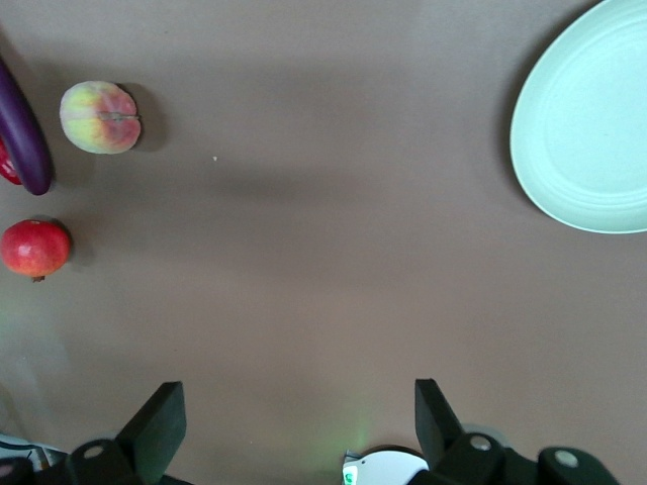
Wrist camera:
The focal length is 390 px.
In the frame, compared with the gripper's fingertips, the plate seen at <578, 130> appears higher.
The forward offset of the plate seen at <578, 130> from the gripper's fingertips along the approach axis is 0.231 m.
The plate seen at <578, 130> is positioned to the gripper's right.
